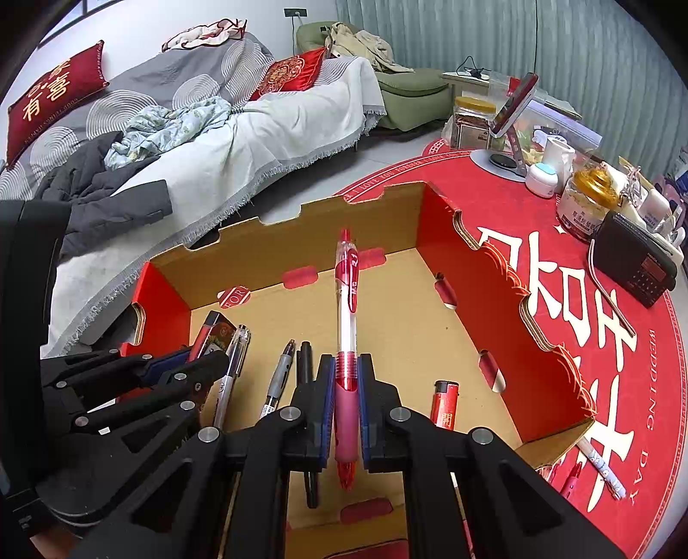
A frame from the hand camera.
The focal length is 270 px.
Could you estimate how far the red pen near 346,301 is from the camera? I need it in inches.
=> It's 5.2 in away.
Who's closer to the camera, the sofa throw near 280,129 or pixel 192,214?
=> It's pixel 192,214.
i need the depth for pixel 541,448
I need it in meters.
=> It's about 0.115 m away.
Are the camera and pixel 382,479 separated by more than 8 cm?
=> Yes.
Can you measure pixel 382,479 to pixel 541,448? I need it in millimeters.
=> approx 115 mm
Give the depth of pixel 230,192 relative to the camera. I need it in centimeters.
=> 82.0 cm from the camera.
